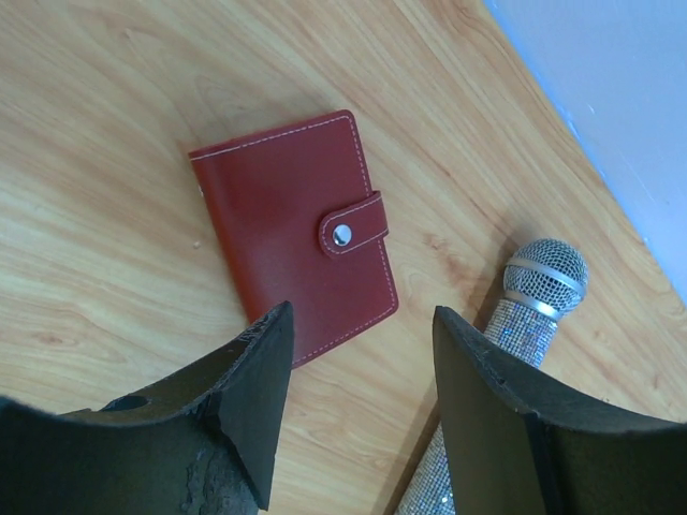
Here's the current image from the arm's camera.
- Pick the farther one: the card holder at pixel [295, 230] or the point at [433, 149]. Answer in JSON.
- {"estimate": "point at [433, 149]"}
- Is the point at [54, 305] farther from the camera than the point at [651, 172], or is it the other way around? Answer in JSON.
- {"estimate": "point at [651, 172]"}
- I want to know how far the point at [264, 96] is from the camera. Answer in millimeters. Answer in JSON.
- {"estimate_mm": 208}
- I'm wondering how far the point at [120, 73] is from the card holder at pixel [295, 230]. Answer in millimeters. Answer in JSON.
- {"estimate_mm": 90}
